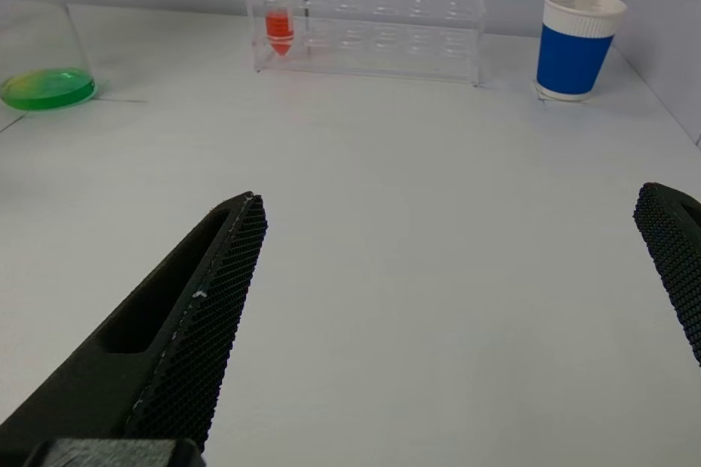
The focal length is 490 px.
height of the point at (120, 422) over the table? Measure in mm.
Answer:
roughly 147 mm
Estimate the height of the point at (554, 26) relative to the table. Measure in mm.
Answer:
roughly 70 mm
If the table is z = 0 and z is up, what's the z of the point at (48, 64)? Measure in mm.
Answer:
roughly 37 mm
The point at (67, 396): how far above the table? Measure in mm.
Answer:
roughly 147 mm
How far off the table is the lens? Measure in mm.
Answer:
roughly 212 mm
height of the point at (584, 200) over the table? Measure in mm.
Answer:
roughly 0 mm
